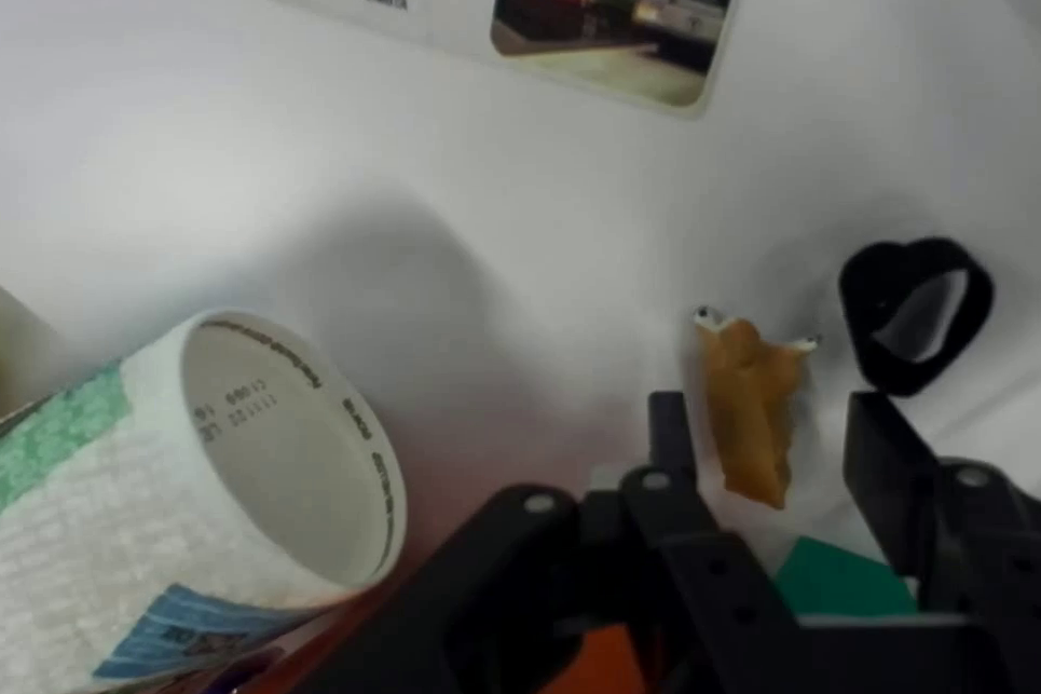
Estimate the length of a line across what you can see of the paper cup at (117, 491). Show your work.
Real size ~ 5.4 cm
Opposite edges: (69, 390), (203, 668)
Size in pixels = sqrt((203 - 69)**2 + (668 - 390)**2) = 309 px
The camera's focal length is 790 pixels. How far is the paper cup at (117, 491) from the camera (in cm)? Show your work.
Depth = focal length * real size / size in pixels = 790 * 5.4 / 309 = 13.8 cm
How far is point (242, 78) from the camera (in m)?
0.154
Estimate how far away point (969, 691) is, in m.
0.085
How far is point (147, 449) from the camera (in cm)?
12.8
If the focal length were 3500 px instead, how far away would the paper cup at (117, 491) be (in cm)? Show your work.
Depth = focal length * real size / size in pixels = 3500 * 5.4 / 309 = 61.2 cm
